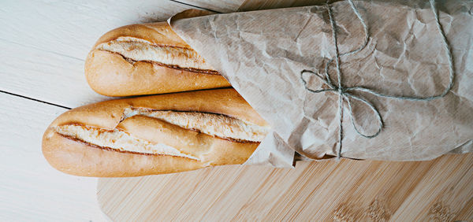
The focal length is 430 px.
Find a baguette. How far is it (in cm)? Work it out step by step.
Position in the image: (154, 135)
Opposite edges: (42, 146), (266, 123)
Apparent size = √((266 − 42)² + (146 − 123)²) = 225 px
Physical size ≈ 20.0 cm
Depth = focal length × physical size ÷ apparent size = 430 × 20.0 ÷ 225 = 38.2 cm
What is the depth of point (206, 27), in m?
0.37
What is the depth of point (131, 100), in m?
0.39
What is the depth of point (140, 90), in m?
0.38
